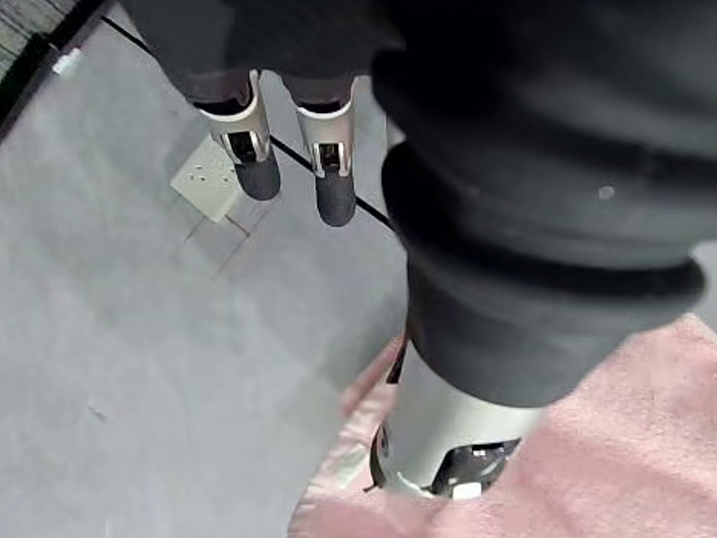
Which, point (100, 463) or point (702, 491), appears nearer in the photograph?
point (702, 491)

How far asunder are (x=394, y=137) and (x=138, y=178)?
318 mm

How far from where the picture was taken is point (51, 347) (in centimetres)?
56.6

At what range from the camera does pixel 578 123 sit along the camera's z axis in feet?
0.265

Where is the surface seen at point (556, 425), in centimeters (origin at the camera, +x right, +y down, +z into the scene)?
(13.4, 10.5, 30.2)

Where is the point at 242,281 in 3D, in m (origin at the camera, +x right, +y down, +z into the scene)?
(-0.120, 0.014, 0.499)

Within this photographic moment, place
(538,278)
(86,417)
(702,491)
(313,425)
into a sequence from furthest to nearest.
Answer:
(86,417), (313,425), (702,491), (538,278)

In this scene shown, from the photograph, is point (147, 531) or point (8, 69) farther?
point (8, 69)

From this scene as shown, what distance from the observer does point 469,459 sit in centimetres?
18.0

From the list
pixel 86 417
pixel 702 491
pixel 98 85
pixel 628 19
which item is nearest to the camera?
pixel 628 19

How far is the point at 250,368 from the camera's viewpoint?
0.470 meters

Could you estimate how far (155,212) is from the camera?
0.562 metres

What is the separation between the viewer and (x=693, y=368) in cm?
28.4

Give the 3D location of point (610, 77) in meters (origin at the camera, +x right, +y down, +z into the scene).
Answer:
(0.042, -0.032, 0.076)

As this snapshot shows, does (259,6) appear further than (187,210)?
No

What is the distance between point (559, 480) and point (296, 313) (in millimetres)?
275

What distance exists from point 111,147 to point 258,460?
1.398 feet

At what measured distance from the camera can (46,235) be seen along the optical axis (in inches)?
24.06

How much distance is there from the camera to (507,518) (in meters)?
0.311

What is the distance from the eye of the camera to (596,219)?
3.52 inches

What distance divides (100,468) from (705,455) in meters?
0.541

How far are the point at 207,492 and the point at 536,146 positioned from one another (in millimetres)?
472

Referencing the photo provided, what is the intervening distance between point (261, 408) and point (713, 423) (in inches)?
14.33
